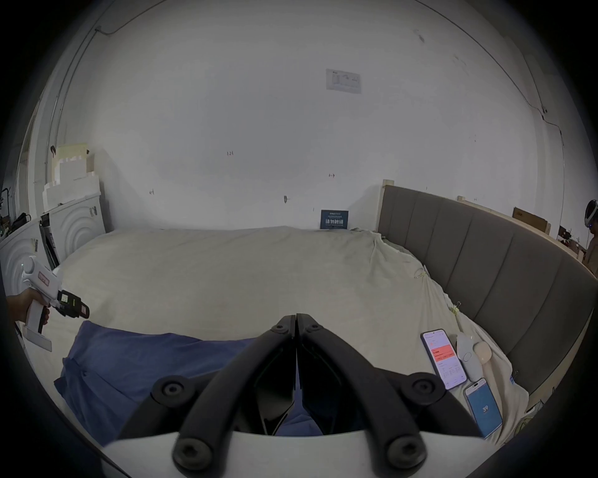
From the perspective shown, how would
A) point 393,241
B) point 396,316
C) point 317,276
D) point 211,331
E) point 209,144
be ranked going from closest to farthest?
point 211,331 < point 396,316 < point 317,276 < point 393,241 < point 209,144

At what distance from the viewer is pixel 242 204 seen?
1.032m

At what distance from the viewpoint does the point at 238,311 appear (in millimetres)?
408

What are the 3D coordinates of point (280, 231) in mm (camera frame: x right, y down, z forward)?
(-108, -46, 991)

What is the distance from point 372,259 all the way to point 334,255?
0.155 m

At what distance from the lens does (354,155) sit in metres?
0.955

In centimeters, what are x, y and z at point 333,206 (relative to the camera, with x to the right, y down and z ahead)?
(21.0, -20.6, 106.5)

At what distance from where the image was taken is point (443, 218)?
0.477 metres

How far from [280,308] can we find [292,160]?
823 millimetres

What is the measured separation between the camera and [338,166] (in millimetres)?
980

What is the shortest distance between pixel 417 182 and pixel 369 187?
388 mm

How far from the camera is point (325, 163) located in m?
0.970

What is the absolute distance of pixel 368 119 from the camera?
87.1 cm

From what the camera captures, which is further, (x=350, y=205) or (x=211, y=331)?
(x=350, y=205)

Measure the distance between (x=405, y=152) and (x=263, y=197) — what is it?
97.8 centimetres

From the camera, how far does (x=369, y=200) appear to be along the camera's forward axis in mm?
1060

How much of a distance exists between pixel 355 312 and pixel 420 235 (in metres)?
0.444

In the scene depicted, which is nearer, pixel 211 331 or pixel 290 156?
pixel 211 331

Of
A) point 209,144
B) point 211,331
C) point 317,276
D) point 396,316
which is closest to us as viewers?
point 211,331

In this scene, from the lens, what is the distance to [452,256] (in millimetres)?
426

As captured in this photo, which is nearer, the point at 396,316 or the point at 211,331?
the point at 211,331

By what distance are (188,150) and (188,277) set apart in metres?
0.845

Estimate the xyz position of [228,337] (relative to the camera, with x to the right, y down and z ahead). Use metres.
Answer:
(-0.156, 0.215, 0.331)
